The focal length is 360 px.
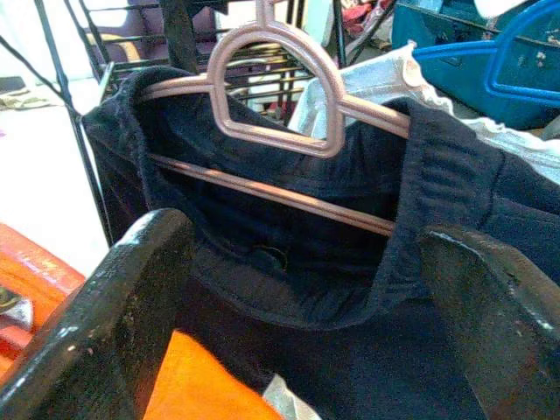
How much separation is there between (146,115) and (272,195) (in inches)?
4.07

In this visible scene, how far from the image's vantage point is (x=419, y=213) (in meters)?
0.159

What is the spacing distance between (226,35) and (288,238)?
0.426ft

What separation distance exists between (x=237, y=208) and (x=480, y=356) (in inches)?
7.56

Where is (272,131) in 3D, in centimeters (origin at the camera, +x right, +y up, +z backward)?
(-0.7, 4.5, -20.4)

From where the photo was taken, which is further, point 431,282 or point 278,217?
point 278,217

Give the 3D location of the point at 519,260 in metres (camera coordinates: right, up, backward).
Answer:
(0.048, -0.010, -0.071)

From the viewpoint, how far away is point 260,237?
0.249 m

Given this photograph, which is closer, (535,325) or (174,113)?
(535,325)

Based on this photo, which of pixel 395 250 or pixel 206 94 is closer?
pixel 395 250

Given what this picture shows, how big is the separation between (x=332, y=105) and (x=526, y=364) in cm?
14.2

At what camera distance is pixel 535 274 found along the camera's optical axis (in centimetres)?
6.8

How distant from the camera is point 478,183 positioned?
15.9 centimetres

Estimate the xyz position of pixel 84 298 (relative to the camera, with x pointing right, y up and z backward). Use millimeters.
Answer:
(-35, -16, -62)

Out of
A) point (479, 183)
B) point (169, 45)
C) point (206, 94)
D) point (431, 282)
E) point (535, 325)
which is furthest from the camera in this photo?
point (169, 45)

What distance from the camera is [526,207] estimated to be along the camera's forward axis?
0.163 meters

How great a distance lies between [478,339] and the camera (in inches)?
3.04

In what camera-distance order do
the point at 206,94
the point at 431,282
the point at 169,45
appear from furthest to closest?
the point at 169,45 > the point at 206,94 > the point at 431,282

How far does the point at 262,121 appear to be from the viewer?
0.725 ft

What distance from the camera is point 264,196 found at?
9.00 inches

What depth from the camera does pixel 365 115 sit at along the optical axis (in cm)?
17.4

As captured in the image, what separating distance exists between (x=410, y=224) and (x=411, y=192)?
0.048ft
